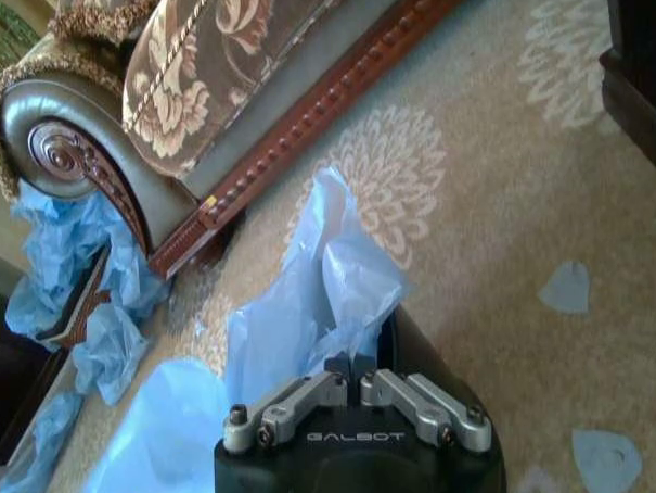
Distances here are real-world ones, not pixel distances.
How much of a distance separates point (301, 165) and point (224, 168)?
22.0cm

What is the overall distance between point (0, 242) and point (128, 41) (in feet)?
5.634

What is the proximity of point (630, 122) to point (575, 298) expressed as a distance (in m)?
0.192

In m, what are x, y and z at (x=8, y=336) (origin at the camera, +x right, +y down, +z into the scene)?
(-1.685, 0.354, 1.826)

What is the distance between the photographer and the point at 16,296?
1.558 meters

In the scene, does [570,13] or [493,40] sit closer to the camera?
[570,13]

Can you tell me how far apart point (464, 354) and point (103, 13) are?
0.900m

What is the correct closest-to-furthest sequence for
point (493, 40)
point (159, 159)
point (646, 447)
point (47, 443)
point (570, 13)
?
point (646, 447)
point (570, 13)
point (493, 40)
point (159, 159)
point (47, 443)

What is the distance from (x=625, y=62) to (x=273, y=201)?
814mm

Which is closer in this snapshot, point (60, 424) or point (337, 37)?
point (337, 37)

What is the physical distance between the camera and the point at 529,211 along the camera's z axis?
527mm

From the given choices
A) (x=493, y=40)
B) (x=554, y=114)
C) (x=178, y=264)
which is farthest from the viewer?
(x=178, y=264)

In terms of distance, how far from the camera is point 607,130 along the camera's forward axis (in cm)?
50.1

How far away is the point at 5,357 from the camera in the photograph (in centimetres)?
180.7

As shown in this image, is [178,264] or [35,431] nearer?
[178,264]

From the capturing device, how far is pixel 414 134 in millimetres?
769

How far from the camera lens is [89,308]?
1328 mm

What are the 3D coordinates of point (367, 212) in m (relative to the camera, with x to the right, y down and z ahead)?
(0.084, -0.055, 0.761)

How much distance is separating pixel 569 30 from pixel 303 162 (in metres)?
0.653

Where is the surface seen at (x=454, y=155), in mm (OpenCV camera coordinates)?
(240, -128, 669)

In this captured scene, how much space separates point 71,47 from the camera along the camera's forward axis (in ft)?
2.656

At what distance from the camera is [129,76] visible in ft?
2.505

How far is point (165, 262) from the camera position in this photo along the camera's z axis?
41.68 inches
